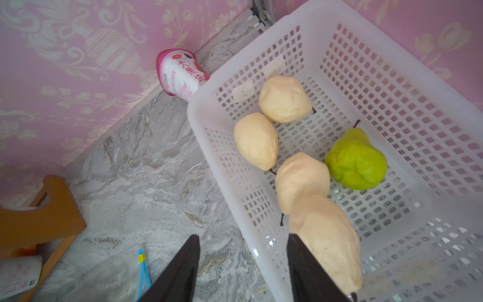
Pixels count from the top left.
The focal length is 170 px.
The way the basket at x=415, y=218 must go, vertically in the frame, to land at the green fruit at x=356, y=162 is up.
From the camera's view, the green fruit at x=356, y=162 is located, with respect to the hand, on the right.
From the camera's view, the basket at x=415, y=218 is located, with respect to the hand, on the right.
